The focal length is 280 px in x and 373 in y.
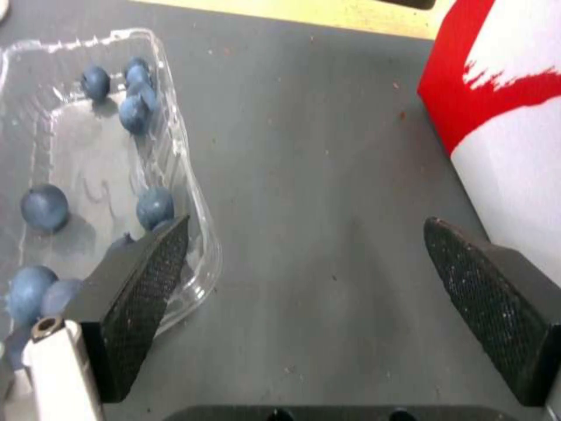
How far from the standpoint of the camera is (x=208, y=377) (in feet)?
0.391

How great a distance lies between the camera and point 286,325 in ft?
0.433

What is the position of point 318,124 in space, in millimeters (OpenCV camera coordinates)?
(28, -51, 215)

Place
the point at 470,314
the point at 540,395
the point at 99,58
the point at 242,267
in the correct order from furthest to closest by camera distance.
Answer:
the point at 99,58
the point at 242,267
the point at 470,314
the point at 540,395

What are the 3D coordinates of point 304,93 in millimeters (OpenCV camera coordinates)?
(20, -76, 238)

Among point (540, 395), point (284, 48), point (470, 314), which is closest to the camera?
point (540, 395)

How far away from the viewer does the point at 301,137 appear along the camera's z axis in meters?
0.205

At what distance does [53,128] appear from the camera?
0.201 meters

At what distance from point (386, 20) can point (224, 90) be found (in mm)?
218

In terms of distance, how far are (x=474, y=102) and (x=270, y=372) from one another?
6.26 inches

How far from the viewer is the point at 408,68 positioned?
0.269m

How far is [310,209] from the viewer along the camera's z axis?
0.169 metres

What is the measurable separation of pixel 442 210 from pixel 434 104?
72 millimetres

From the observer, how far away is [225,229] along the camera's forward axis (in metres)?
0.159

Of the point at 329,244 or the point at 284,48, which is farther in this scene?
the point at 284,48

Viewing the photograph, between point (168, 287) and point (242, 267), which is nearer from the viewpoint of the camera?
point (168, 287)

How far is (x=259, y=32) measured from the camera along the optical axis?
29.7cm

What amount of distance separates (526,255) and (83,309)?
0.560 feet

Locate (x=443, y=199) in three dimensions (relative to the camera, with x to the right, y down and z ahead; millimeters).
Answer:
(103, -7, 179)

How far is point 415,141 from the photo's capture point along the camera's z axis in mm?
208

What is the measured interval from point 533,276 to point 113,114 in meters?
0.248

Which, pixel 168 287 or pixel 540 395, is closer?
pixel 540 395

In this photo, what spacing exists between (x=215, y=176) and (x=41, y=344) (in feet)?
0.412
